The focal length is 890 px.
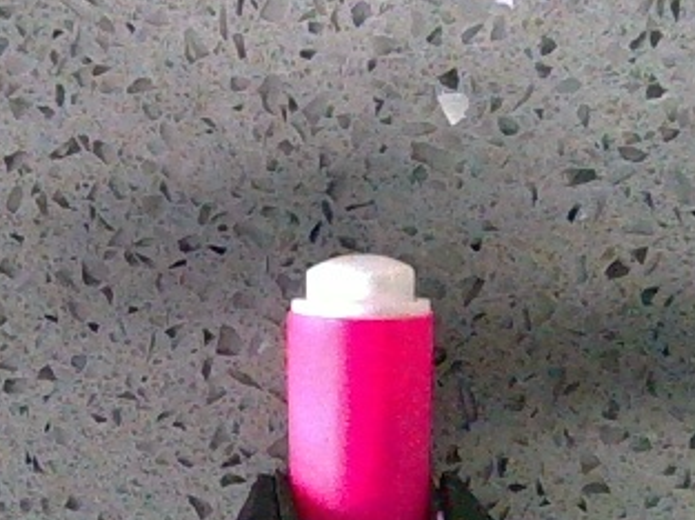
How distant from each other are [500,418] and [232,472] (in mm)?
34

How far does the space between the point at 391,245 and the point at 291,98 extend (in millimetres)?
21

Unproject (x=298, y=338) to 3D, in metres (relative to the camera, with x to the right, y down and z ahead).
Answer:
(-0.005, 0.008, 0.093)

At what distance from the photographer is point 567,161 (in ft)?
0.358

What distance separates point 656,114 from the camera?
11.0 cm

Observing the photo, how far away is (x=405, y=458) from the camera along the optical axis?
8.8 cm

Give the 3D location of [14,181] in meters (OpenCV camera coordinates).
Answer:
(-0.041, -0.010, 0.105)

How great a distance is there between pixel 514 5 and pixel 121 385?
0.066 meters

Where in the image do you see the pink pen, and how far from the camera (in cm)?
(358, 410), 8.8 cm

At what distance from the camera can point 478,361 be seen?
0.358 ft

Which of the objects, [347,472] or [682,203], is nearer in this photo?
[347,472]

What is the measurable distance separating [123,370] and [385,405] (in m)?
0.037

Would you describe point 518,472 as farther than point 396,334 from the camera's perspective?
Yes

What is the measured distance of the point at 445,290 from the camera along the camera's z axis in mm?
109

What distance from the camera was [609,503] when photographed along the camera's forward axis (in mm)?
111

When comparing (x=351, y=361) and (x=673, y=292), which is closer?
(x=351, y=361)

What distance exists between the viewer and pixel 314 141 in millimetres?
107

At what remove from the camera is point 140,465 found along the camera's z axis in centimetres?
10.8
